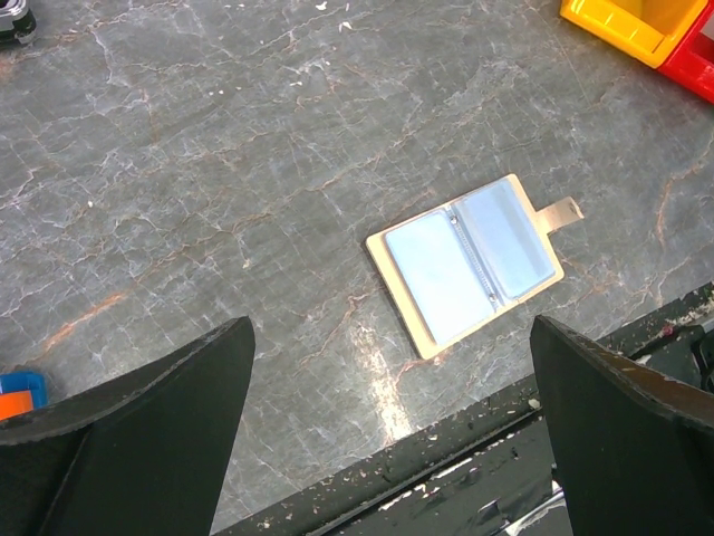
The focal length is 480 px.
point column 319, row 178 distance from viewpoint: 377 mm
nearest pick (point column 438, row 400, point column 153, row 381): Point column 153, row 381
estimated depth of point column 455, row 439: 372 mm
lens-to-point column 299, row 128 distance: 380 mm
